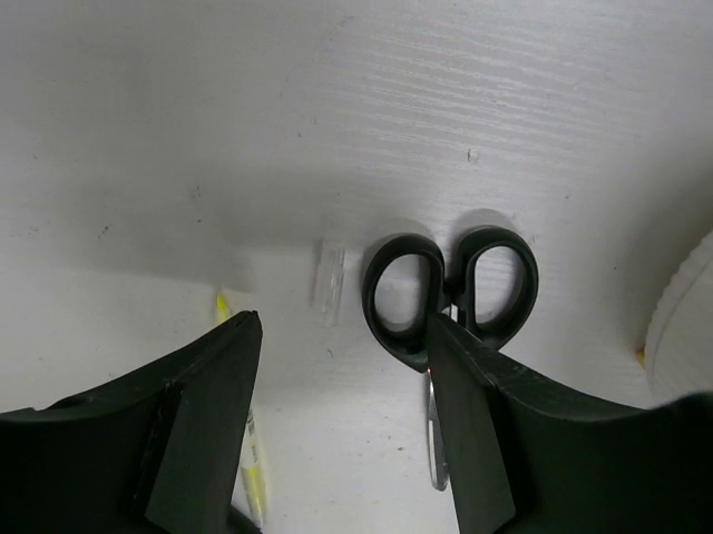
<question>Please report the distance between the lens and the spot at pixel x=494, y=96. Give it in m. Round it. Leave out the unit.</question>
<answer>0.13</answer>
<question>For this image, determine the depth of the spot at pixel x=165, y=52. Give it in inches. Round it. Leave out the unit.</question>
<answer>5</answer>
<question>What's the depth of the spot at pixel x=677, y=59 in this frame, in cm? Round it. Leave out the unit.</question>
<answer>12</answer>
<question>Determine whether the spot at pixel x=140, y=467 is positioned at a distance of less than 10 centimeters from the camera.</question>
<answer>yes</answer>
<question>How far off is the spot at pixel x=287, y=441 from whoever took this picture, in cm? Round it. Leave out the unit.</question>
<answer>21</answer>
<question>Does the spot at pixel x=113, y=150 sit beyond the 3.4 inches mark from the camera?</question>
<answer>yes</answer>
